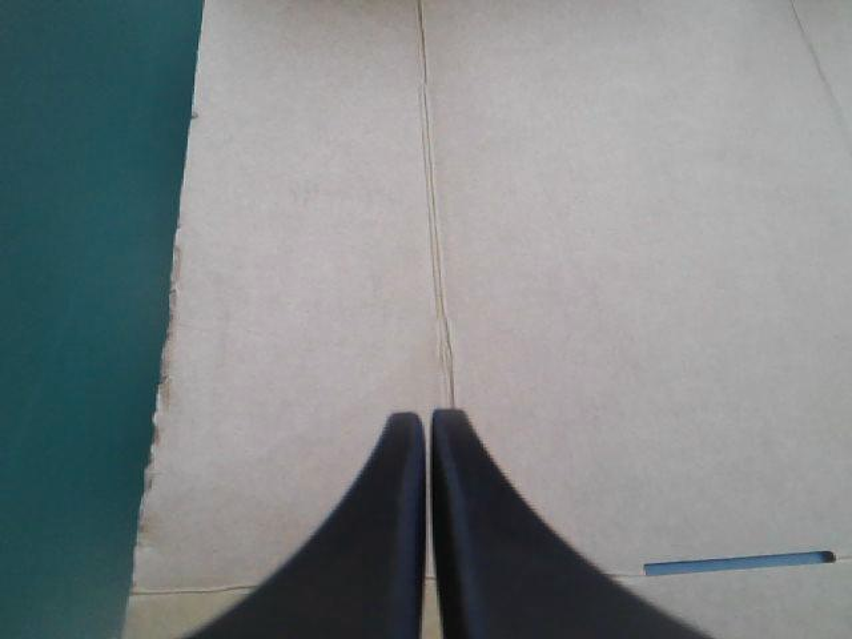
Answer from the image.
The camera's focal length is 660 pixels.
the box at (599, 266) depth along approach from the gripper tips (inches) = 5.3
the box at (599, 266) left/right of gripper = right
